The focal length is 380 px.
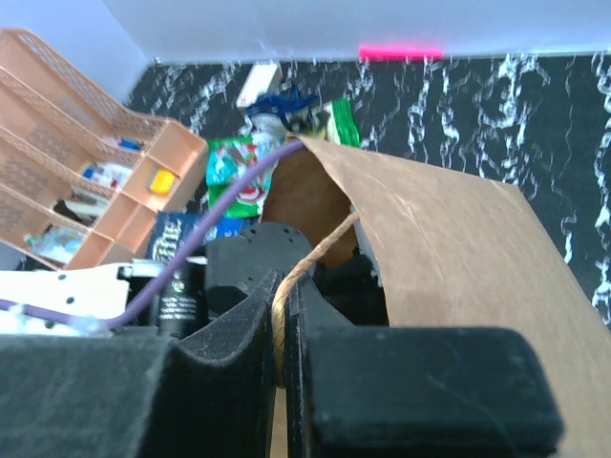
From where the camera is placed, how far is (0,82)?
65.1cm

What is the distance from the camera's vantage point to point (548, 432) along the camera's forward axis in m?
0.030

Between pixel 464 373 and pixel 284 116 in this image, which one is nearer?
pixel 464 373

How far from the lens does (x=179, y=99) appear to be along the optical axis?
0.865 metres

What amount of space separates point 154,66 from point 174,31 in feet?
0.419

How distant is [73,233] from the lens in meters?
0.708

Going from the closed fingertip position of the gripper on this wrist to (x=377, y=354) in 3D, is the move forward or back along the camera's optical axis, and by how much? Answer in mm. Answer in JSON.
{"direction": "back", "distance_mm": 116}

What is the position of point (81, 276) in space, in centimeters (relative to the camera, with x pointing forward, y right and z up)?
(27.1, -16.4, -3.2)

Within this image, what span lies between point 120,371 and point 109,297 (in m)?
0.270

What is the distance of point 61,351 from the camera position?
0.032m

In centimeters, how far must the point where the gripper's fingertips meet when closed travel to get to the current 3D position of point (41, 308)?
20.2

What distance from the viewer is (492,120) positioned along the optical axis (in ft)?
1.931

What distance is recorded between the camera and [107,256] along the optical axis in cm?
58.2

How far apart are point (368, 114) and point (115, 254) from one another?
489 millimetres

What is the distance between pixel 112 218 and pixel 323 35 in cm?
53.7

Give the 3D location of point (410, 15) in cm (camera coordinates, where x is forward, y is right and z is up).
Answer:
(66.2, 18.5, 38.6)

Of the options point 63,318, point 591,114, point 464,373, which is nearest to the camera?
point 464,373

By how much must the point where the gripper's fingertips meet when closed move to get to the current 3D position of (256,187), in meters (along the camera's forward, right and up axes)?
(0.510, -0.079, 0.096)

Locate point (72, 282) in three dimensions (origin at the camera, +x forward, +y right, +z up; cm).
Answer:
(26.7, -16.8, -3.6)

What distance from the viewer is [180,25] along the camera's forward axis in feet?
2.822

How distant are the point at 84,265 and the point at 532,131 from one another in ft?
2.394

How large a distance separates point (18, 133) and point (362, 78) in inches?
25.95

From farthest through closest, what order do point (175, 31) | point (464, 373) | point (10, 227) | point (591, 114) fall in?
point (175, 31), point (10, 227), point (591, 114), point (464, 373)

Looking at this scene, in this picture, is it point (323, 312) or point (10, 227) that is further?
point (10, 227)

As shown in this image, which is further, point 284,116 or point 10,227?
point 10,227

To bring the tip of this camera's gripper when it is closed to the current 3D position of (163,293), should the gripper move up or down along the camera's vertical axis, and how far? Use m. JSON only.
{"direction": "down", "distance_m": 0.026}

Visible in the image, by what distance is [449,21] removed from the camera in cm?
64.7
